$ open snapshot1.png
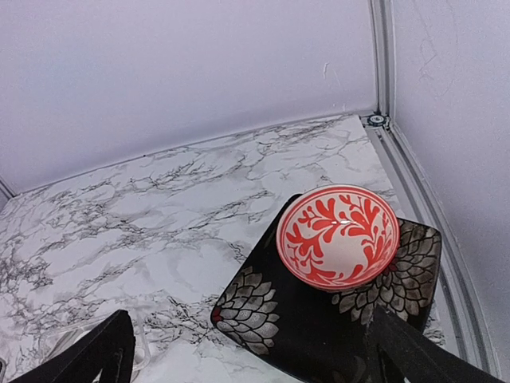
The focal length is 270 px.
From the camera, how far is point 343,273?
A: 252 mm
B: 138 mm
A
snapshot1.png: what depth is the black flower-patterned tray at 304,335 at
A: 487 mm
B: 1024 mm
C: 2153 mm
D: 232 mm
D
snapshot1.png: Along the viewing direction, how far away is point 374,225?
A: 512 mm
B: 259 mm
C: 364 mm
B
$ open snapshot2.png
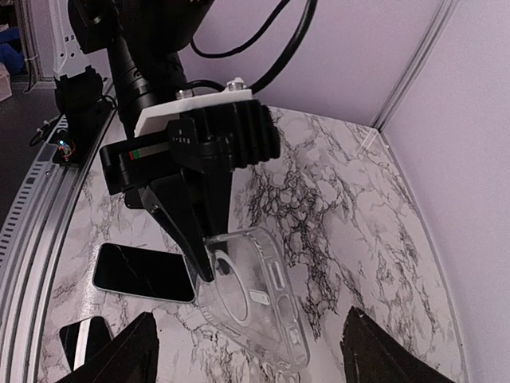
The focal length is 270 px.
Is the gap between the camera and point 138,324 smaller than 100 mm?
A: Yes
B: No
A
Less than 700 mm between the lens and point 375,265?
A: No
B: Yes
B
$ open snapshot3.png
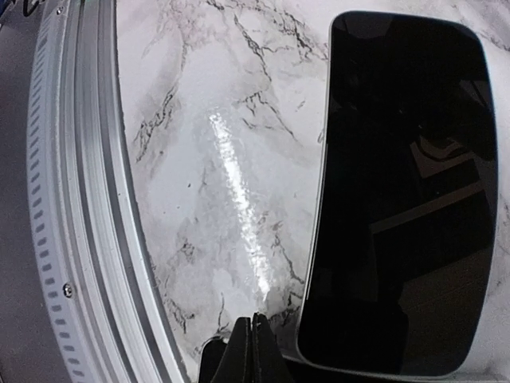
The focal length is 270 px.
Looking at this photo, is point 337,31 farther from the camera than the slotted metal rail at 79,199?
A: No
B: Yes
A
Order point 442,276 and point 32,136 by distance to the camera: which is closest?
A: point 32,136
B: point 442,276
B
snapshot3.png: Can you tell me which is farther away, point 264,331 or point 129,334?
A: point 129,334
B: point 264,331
A
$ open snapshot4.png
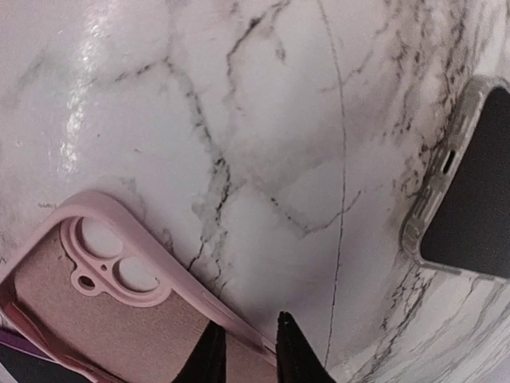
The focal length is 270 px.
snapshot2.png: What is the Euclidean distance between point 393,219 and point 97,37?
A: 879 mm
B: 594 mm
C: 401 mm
B
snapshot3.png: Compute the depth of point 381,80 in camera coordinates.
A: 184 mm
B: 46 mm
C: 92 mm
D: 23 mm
C
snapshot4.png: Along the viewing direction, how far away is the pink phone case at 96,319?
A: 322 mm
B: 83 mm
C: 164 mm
B
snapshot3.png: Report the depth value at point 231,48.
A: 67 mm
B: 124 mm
B
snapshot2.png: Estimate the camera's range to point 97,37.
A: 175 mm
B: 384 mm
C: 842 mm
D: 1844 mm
A
